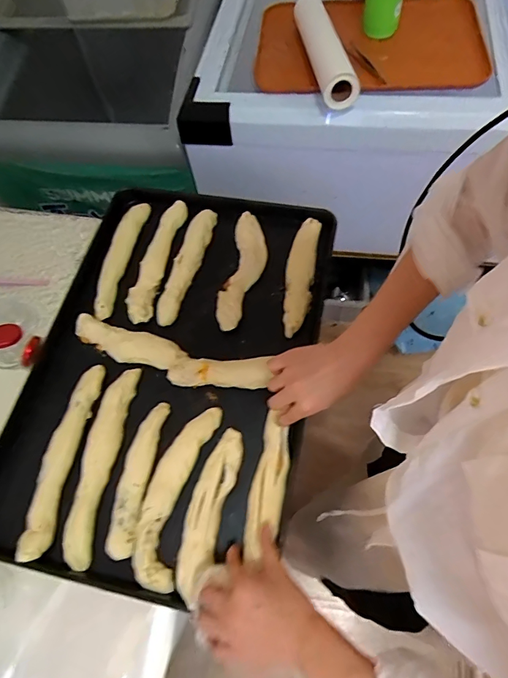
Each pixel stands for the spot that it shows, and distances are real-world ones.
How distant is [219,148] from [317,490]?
0.675m

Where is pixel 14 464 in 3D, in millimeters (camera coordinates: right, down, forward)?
(-339, 177, 600)

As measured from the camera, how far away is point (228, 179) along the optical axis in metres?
0.864

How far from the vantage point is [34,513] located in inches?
20.89

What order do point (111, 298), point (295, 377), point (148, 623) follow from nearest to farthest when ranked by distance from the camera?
point (295, 377) < point (148, 623) < point (111, 298)

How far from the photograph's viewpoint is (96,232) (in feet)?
2.480

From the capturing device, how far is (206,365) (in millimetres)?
603

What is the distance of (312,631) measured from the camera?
38.6 centimetres

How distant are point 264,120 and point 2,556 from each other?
2.609 feet

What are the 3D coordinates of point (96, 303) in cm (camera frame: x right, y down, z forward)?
(-25.2, -5.8, 67.1)

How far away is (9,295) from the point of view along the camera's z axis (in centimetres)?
69.9

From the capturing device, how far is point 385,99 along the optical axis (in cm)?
74.3

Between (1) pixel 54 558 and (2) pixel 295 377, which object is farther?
(1) pixel 54 558

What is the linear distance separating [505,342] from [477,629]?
205 millimetres

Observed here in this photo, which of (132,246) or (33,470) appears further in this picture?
(132,246)

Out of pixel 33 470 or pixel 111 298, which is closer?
pixel 33 470

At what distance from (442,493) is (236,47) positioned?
97.1 cm

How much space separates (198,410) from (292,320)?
191 mm

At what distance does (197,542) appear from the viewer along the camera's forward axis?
0.506 meters

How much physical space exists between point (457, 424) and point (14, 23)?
1.320m

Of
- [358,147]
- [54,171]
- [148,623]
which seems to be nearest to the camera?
[148,623]

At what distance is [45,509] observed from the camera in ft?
1.760

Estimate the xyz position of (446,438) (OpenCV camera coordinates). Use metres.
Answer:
(0.123, 0.063, 0.269)
